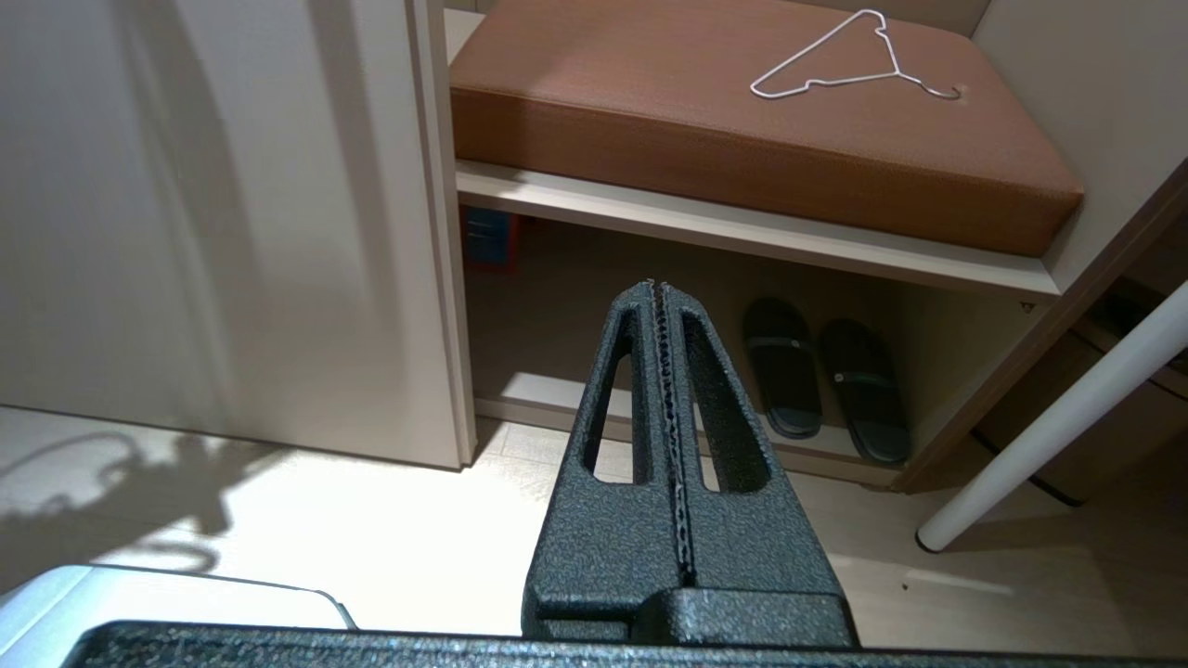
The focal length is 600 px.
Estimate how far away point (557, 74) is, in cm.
64.0
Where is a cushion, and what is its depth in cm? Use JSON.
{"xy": [600, 94], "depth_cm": 62.3}
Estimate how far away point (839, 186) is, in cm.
62.8
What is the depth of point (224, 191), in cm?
55.5
